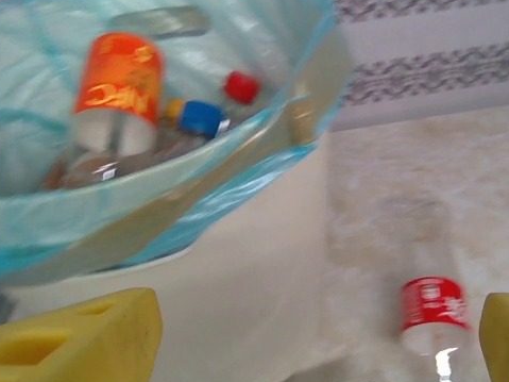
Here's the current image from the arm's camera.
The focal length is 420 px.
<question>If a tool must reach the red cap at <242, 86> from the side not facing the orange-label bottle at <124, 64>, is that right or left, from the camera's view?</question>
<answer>right</answer>
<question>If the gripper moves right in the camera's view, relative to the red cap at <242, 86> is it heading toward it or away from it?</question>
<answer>away from it</answer>
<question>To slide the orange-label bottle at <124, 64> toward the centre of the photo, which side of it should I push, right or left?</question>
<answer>left</answer>
